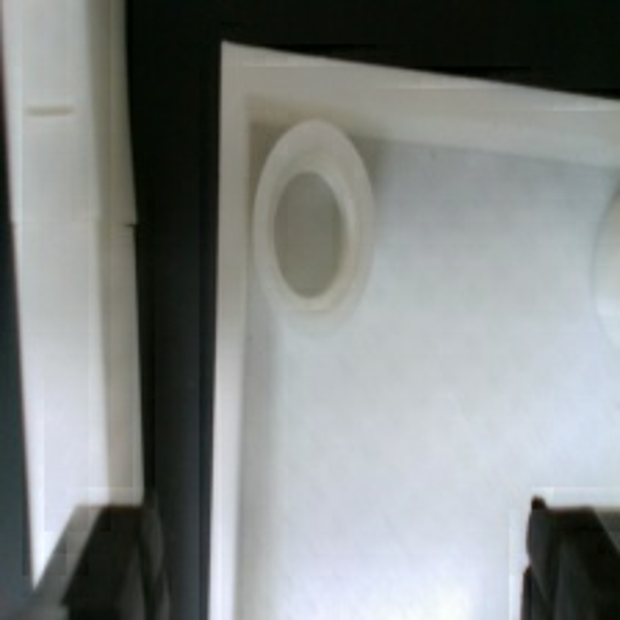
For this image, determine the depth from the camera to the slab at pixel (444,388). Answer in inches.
Maybe 5.5 in.

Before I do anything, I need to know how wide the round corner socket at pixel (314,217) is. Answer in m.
Around 0.036 m, I'd say.

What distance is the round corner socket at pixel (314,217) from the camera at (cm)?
Approximately 13.2 cm.

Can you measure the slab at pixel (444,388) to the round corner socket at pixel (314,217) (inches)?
I'd say 2.0 in.

